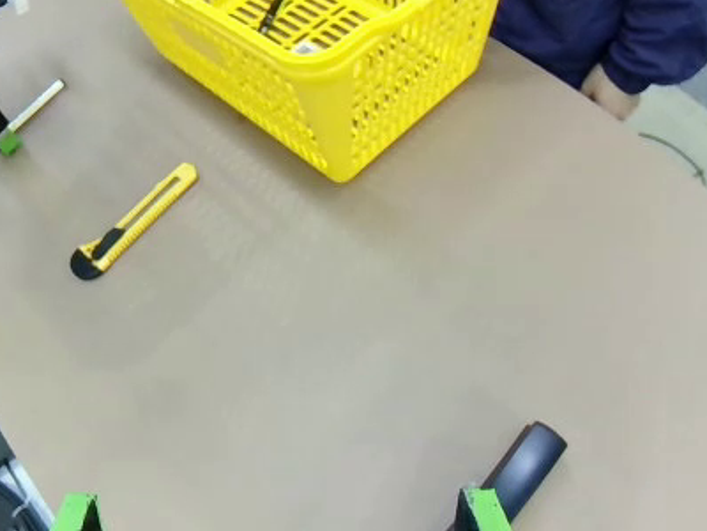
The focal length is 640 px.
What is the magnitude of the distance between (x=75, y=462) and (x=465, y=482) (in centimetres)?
30.4

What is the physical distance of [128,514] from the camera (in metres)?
0.443

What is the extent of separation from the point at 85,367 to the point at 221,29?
296 mm

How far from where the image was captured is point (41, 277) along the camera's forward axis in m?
0.546

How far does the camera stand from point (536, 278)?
0.504 meters

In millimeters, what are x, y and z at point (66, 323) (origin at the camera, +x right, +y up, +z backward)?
(-249, -49, -521)

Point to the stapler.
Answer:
[501, 485]

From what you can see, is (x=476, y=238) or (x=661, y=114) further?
(x=661, y=114)

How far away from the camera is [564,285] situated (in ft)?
1.641

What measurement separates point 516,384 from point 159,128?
1.352 feet

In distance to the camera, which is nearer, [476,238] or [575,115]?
[476,238]

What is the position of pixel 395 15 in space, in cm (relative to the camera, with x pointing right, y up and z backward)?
(2.9, 15.7, -38.5)

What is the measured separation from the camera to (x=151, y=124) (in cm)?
61.4

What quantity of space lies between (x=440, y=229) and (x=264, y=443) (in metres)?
0.223

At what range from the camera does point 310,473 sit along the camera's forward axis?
450 millimetres

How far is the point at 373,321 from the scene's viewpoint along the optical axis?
0.500 metres

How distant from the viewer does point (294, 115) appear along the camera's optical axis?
1.575 ft
